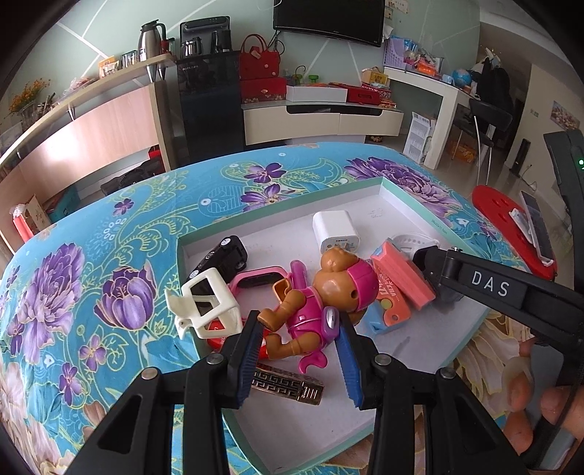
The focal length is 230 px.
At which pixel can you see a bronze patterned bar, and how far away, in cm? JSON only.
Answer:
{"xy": [288, 385], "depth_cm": 13.8}

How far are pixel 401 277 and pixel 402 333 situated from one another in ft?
0.17

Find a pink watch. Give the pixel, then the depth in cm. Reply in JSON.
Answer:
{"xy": [259, 277], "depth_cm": 19.4}

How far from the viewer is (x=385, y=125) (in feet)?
4.83

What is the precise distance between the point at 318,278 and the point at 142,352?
173 millimetres

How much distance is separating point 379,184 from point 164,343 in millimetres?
338

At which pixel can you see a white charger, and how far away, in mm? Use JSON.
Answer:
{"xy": [336, 230], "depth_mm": 223}

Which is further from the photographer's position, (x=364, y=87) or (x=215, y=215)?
(x=364, y=87)

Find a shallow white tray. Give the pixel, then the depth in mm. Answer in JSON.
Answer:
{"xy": [397, 204], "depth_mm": 295}

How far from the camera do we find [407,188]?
1.103ft

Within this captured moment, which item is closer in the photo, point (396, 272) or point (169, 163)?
point (396, 272)

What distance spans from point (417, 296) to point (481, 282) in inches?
3.98

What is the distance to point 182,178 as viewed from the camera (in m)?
0.33

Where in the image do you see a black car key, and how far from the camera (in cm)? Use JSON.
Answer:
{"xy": [222, 255], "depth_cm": 19.7}

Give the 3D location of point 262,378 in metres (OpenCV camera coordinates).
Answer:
(-0.024, 0.084, 0.139)

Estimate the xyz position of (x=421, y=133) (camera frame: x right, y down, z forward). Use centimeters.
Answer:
(96.1, -95.1, 132.9)

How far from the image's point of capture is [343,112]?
4.227ft

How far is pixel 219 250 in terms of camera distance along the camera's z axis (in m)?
0.20

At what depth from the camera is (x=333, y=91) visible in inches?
46.28

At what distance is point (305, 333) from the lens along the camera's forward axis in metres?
0.11

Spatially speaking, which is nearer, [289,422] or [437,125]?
[289,422]

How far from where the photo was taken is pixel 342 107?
1.26 metres

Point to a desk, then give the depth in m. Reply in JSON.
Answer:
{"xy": [109, 255], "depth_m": 0.222}
